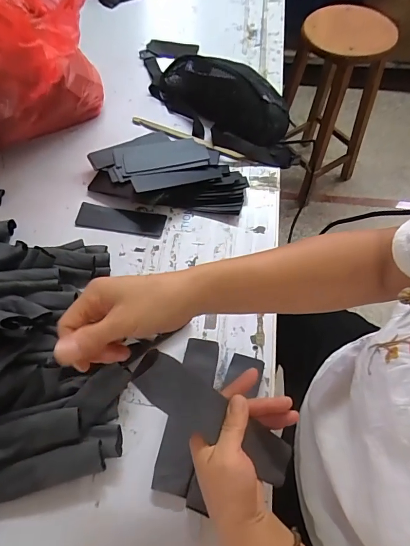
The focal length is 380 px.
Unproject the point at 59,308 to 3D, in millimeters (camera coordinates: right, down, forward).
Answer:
(-194, 47, 496)

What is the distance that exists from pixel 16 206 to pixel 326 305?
534 millimetres

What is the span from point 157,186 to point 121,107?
0.919 ft

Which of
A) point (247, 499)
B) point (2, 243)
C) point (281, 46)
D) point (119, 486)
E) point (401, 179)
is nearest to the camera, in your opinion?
point (247, 499)

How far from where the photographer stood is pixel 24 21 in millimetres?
541

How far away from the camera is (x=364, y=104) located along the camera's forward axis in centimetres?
161.9

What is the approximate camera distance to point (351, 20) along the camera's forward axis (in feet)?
3.919

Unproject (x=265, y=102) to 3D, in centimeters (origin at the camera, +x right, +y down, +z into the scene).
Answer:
(11.3, -32.0, 71.4)

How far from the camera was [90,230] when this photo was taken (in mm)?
630

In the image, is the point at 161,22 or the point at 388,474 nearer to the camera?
the point at 388,474

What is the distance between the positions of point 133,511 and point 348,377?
292mm

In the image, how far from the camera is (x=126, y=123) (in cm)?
77.7

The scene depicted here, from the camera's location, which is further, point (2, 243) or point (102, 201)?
point (102, 201)

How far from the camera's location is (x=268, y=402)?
1.210 feet

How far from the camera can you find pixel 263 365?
1.657 feet

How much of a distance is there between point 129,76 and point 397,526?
0.904 metres

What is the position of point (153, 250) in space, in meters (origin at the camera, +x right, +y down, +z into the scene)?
(-0.085, -0.037, 0.619)

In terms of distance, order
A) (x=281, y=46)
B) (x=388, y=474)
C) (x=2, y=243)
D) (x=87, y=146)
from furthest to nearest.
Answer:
(x=281, y=46) > (x=87, y=146) > (x=2, y=243) > (x=388, y=474)

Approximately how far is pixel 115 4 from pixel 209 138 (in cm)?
54.5

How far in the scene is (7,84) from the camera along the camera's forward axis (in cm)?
57.3

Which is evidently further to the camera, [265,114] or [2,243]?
[265,114]

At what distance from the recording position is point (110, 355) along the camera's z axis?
33.4 cm

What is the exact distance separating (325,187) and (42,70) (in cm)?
139.6
